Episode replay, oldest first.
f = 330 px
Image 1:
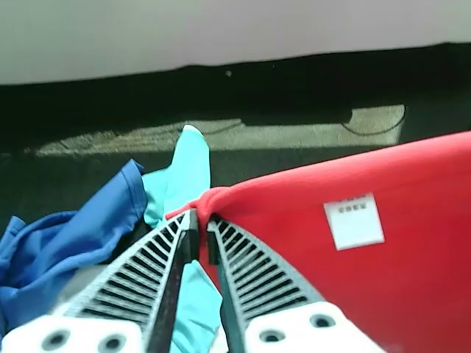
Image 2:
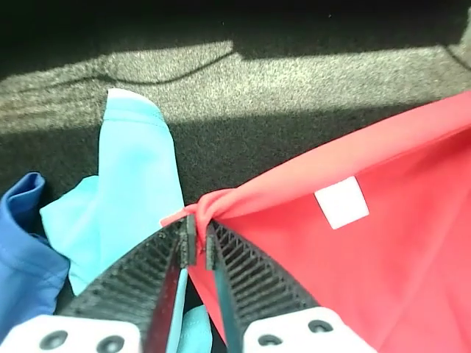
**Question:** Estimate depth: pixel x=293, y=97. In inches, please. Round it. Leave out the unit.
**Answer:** 10

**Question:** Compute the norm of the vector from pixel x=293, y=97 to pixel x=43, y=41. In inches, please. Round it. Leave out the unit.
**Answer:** 8

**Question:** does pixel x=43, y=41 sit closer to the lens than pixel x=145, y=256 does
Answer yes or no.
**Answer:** no

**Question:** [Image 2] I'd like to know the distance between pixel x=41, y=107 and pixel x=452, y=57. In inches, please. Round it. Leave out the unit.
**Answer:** 12

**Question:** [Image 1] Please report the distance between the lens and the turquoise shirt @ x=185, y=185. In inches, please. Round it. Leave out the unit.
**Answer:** 20

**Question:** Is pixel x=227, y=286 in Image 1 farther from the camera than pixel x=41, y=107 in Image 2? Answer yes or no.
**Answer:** no

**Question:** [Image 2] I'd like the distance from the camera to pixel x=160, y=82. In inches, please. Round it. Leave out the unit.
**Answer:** 10

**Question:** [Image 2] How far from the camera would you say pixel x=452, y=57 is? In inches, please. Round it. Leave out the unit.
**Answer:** 9

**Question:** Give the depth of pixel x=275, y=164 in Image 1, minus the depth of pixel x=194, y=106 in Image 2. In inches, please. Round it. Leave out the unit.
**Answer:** 10

